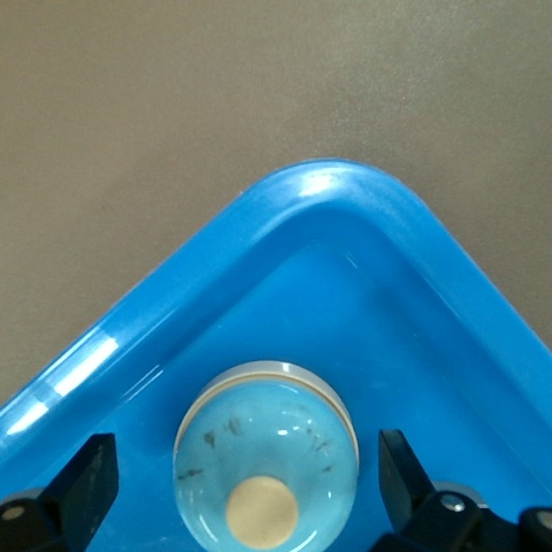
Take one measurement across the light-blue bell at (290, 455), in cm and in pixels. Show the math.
Physical size ≈ 5.9 cm
Edge pixels: (173, 455), (359, 455)
Apparent size = 359 − 173 = 186 px
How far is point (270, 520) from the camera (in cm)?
12.9
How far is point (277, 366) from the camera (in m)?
0.16
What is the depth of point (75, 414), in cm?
14.0
